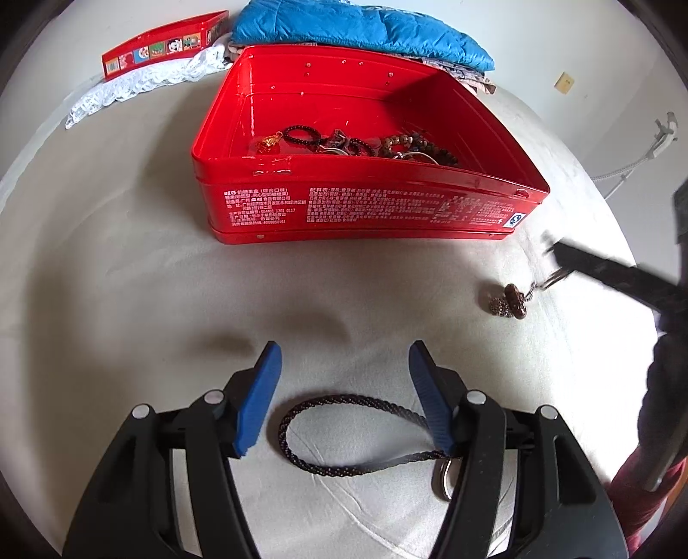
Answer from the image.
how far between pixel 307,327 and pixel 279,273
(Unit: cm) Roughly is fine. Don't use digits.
four centimetres
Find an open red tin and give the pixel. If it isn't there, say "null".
366,206
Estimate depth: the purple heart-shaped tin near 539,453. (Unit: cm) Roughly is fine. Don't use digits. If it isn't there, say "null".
null
